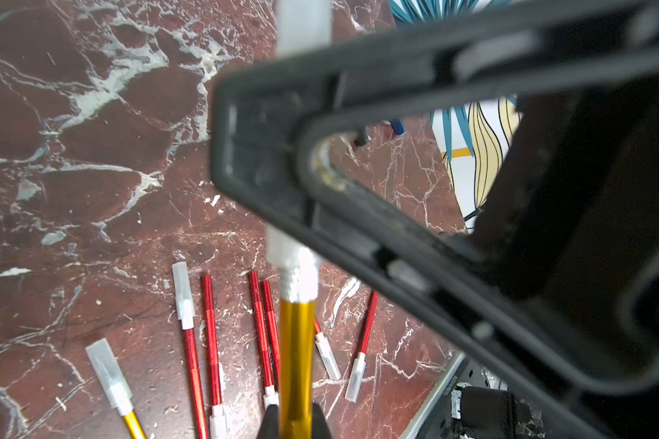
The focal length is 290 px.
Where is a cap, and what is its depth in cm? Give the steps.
Pixel: (100, 353)
Endpoints: (94, 342), (127, 413)
Apparent size = √((127 − 94)² + (413 − 342)²) = 78 px
Physical size ≈ 4.8 cm
Depth = focal length × physical size / apparent size = 290 × 4.8 / 78 = 17.8 cm
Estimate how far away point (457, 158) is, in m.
0.605
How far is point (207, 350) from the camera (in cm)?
23.1
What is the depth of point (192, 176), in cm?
25.2
